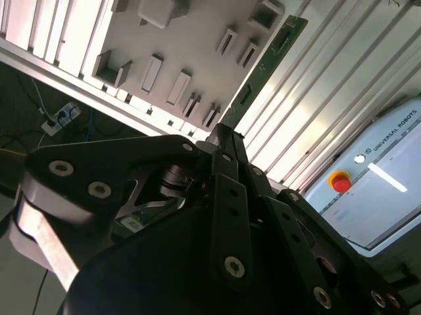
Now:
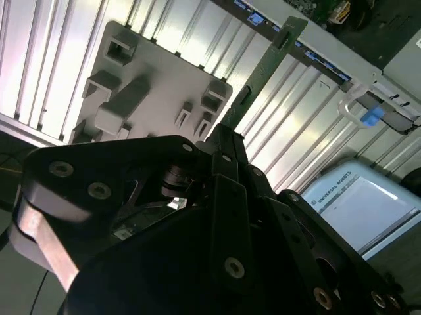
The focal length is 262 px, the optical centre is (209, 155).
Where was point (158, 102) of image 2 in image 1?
[197, 25]
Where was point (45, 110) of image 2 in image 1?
[64, 41]
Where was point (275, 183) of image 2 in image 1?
[322, 132]
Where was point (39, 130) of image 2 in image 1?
[56, 66]
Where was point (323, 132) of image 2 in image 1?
[384, 66]
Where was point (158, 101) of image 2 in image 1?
[198, 24]
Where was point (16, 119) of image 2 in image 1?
[30, 52]
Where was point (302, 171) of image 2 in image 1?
[353, 117]
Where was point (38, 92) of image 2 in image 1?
[56, 16]
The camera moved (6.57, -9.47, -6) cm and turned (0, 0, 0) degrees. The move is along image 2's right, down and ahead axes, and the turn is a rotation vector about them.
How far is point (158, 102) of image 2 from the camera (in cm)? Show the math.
In image 1: (197, 25)
Lens distortion: small
With the camera's turn undone = (197, 25) rotated by (0, 0, 0) degrees = (197, 25)
Shift in y = 25 − 102 = -77 px
Pixels from centre = 25 − 155 = -130 px
Depth = (focal length × move down − pixels from centre × move ahead) / shift = (262 × (-9.47) − (-130) × (-6)) / (-77) = (-2481.14 − 780) / (-77) = -3261.14 / (-77) = 42.4 cm
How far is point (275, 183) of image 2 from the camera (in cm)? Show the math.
In image 1: (322, 132)
Lens distortion: small
With the camera's turn undone = (322, 132) rotated by (0, 0, 0) degrees = (322, 132)
Shift in y = 132 − 183 = -51 px
Pixels from centre = 132 − 155 = -23 px
Depth = (focal length × move down − pixels from centre × move ahead) / shift = (262 × (-9.47) − (-23) × (-6)) / (-51) = (-2481.14 − 138) / (-51) = -2619.14 / (-51) = 51.4 cm
